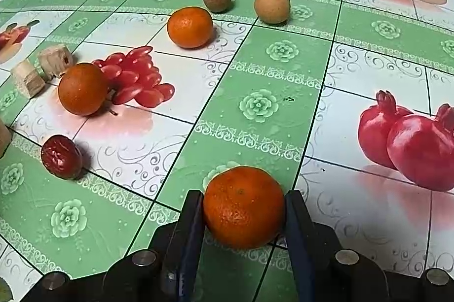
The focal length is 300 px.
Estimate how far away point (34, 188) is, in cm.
14.2
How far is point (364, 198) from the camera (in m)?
0.13
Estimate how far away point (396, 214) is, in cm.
12.1
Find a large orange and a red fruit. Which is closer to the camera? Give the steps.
Large orange: pixel (242, 201), depth ≈ 10.6 cm
Red fruit: pixel (377, 118), depth ≈ 15.4 cm
Comparison: 10.6 < 15.4
Answer: large orange
